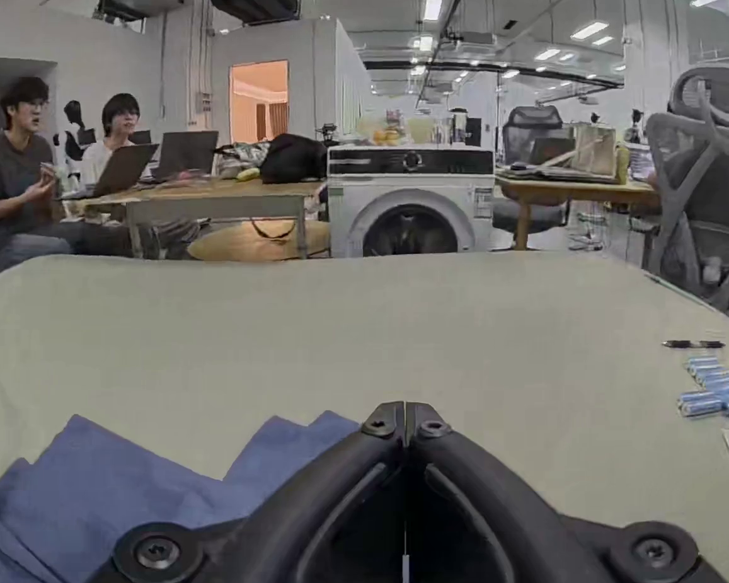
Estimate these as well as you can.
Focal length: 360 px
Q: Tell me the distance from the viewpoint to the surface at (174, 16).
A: 428.9 cm
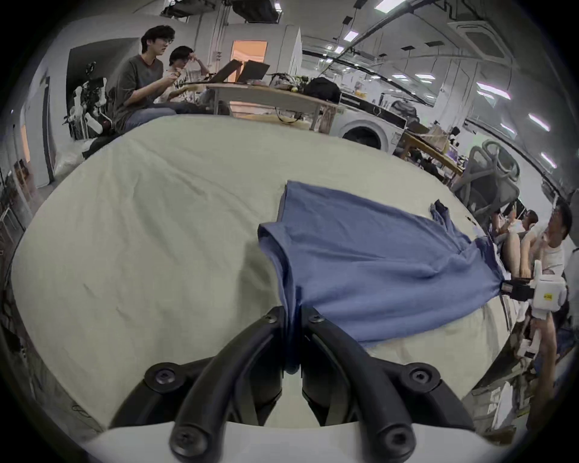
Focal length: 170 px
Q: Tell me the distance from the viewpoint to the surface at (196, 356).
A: 12.1 cm
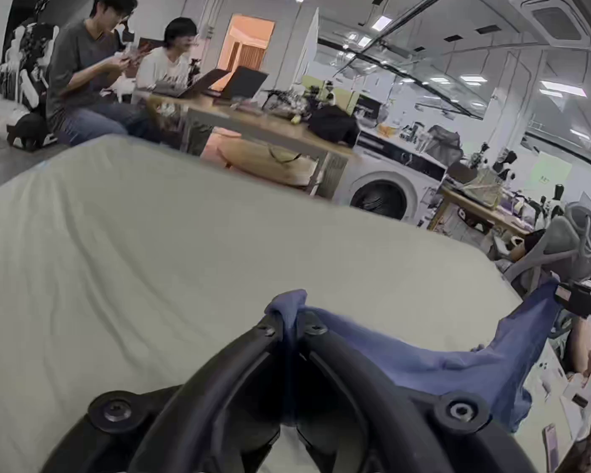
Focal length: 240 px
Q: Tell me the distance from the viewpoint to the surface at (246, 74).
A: 105.4 cm
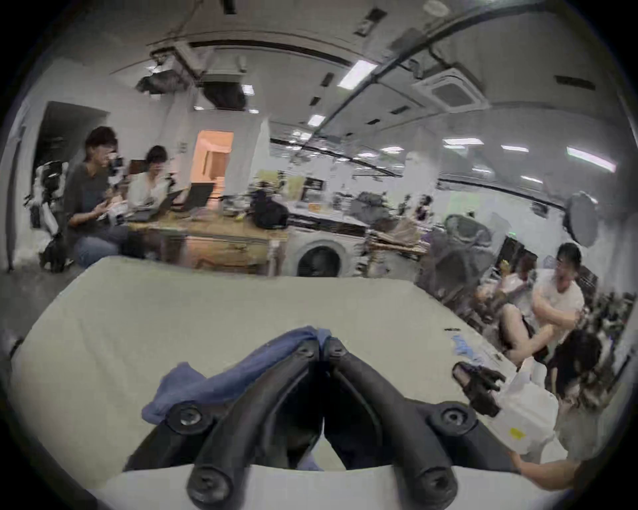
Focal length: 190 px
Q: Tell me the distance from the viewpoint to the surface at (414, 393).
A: 41.0 cm
